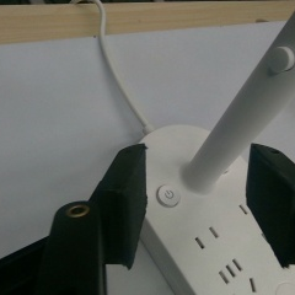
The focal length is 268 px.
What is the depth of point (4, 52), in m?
0.24
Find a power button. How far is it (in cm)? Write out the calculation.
Position in the image: (169, 197)
Opposite edges: (158, 187), (176, 205)
Span in pixels = √((176 - 158)² + (205 - 187)²) = 25 px
Physical span ≈ 1.6 cm
Depth = focal length × physical span / span in pixels = 268 × 1.6 / 25 = 17.2 cm
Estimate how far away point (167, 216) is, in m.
0.17
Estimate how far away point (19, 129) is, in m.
0.21
